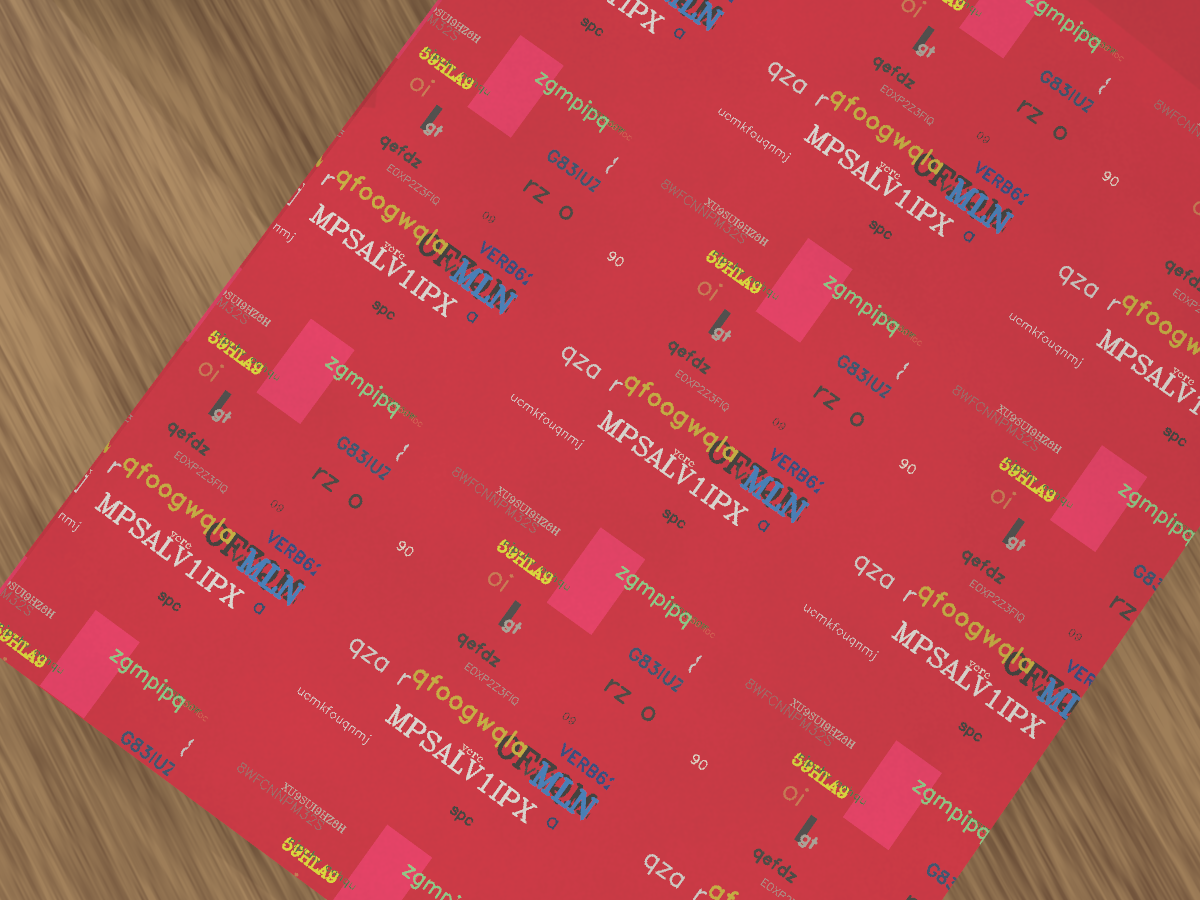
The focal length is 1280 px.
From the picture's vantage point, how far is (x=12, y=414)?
24.7 centimetres

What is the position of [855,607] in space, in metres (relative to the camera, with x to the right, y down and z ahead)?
(0.045, 0.028, 0.224)

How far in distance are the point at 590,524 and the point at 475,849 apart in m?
0.06

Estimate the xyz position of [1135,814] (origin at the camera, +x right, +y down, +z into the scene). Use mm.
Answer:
(102, 69, 242)

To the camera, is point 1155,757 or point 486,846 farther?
point 1155,757

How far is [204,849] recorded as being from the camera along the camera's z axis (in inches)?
9.53

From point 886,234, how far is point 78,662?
16.1 centimetres

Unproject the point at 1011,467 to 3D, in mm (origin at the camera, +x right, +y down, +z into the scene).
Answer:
(72, 3, 225)

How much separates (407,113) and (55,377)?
8.7 centimetres

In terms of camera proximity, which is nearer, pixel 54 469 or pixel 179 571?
pixel 179 571

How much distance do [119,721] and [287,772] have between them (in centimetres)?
3.1

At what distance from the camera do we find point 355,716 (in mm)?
223

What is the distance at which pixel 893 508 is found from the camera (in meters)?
0.23

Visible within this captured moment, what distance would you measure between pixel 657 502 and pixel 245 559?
0.240 feet

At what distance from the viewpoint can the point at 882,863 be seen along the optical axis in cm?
22.1

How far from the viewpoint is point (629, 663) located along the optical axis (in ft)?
0.73

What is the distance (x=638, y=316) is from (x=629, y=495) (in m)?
0.03

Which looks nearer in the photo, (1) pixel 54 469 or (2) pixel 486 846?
(2) pixel 486 846

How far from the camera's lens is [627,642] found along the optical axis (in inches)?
8.79

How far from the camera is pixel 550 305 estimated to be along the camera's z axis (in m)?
0.23

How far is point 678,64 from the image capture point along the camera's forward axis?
230mm
